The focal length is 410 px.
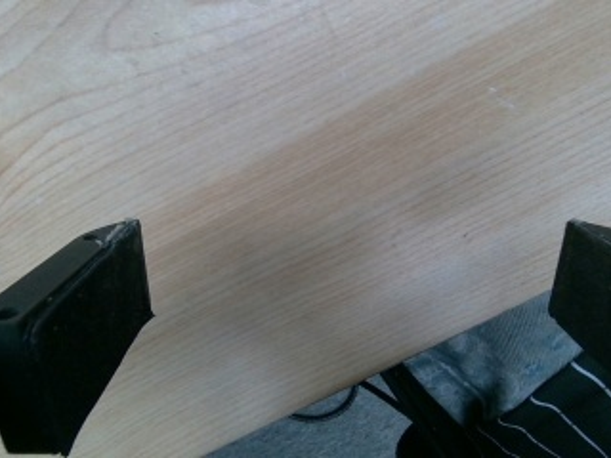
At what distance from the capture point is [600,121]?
124 millimetres

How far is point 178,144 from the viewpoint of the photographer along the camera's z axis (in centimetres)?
12.2

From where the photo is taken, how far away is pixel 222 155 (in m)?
0.12

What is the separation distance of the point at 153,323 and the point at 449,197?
102mm

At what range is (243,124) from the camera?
0.12 m

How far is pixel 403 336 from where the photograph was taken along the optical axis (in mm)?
136

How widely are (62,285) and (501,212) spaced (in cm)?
11.9

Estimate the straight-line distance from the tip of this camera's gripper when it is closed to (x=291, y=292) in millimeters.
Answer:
28

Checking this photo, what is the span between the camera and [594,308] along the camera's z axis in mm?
79

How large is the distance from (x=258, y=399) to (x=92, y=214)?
81 millimetres

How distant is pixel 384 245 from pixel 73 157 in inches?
3.84

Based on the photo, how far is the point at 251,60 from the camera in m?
0.12

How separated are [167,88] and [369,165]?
0.207 feet

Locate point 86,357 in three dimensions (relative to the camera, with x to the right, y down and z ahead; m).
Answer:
(-0.038, 0.022, 0.070)

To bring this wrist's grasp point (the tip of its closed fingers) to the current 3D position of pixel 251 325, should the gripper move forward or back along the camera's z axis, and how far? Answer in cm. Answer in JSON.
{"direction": "forward", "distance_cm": 2.1}

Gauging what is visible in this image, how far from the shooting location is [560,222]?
0.13m

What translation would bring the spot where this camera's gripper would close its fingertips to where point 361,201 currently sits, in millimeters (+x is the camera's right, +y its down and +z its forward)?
(7, -15, 14)

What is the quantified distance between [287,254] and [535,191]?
0.08 metres

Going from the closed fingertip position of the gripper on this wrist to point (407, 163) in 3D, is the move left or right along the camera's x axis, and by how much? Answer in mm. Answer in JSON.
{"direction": "right", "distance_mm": 21}

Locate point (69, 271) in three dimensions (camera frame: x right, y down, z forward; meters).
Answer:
(-0.039, 0.007, 0.068)

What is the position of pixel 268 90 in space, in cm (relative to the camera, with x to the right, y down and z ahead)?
(-1.1, -4.0, 11.9)

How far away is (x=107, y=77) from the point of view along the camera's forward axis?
0.12m
